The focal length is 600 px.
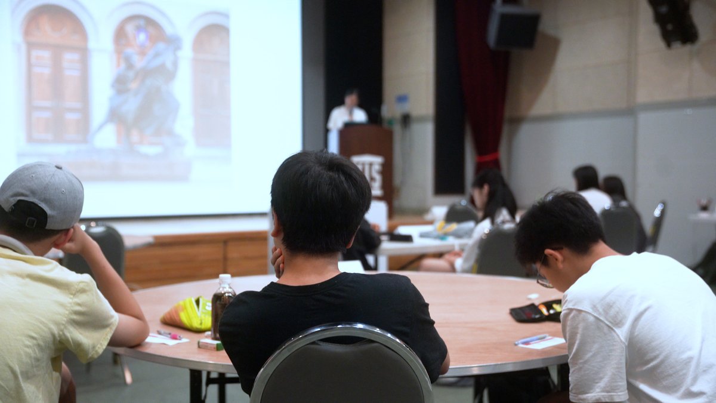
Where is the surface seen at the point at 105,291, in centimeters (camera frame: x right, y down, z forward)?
(-64, 23, 152)

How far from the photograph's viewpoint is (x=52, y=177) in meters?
1.31

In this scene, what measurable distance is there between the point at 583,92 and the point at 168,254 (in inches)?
211

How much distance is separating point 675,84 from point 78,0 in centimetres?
603

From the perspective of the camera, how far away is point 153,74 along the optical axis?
545 centimetres

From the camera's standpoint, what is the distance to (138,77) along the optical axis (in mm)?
5379

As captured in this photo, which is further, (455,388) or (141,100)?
(141,100)

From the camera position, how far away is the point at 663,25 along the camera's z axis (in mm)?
6270

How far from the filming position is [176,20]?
5539 millimetres

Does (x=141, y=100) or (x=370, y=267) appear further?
(x=141, y=100)

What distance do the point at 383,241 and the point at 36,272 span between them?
282cm

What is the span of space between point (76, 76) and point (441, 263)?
351 cm

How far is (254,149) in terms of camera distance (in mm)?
5965

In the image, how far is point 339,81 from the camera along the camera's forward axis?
25.7 feet

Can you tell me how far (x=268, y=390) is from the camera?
1008 millimetres

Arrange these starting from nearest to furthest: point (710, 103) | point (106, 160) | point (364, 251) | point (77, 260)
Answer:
point (77, 260) < point (364, 251) < point (106, 160) < point (710, 103)

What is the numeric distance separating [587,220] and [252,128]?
15.9 feet

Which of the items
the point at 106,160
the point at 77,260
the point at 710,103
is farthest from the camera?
the point at 710,103

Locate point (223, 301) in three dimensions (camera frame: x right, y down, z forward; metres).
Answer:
(-0.34, 0.25, 1.53)

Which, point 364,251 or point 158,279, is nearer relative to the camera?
point 364,251

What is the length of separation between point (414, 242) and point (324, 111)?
3.96 m

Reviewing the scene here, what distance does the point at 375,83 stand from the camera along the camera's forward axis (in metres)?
8.25

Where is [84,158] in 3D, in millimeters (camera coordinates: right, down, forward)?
(-2377, -373, 5246)
